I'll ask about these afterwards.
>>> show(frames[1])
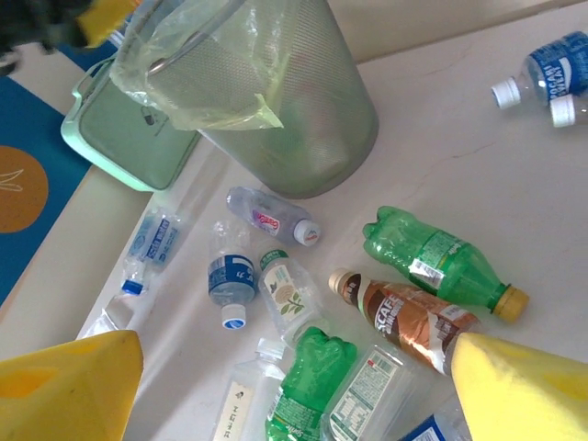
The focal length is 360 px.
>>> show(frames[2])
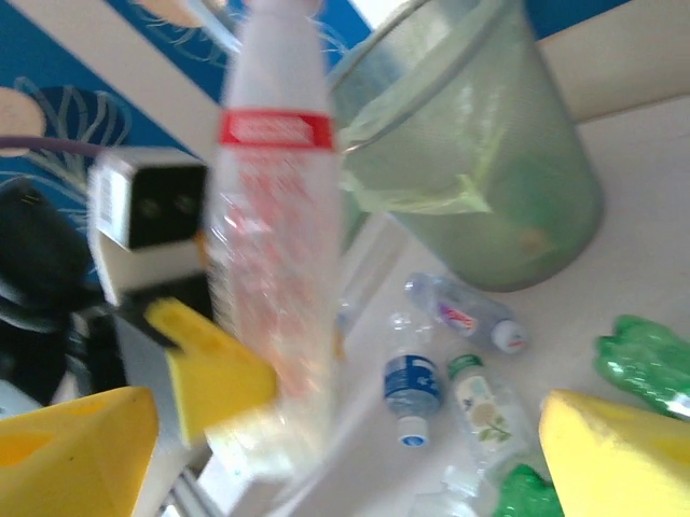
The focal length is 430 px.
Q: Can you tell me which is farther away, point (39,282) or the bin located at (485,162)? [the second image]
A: the bin located at (485,162)
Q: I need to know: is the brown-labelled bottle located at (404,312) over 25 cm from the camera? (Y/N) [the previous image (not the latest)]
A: Y
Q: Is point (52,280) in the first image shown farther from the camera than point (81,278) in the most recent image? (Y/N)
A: Y
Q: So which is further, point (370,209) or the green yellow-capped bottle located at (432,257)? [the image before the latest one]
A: point (370,209)
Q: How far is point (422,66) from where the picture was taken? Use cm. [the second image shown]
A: ~31.2 cm
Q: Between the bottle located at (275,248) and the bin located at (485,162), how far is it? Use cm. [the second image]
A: ~26.9 cm
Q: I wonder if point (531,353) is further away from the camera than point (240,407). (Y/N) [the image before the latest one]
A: N
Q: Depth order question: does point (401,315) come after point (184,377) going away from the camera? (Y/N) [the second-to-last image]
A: N
